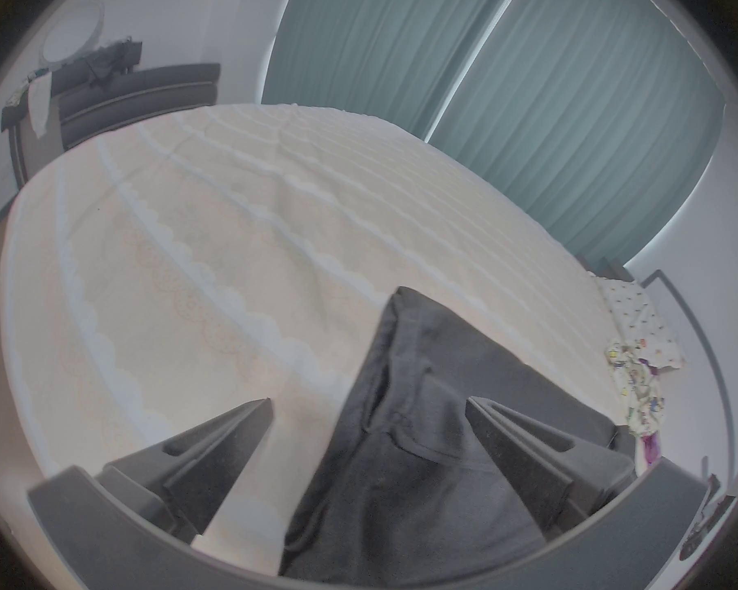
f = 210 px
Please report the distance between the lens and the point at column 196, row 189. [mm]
157 mm
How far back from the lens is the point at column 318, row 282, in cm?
15.0 cm
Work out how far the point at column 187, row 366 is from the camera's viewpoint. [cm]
8.4 cm
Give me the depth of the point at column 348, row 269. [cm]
17.0 cm
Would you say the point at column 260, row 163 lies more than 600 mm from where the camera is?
no
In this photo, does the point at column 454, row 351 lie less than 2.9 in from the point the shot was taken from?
no
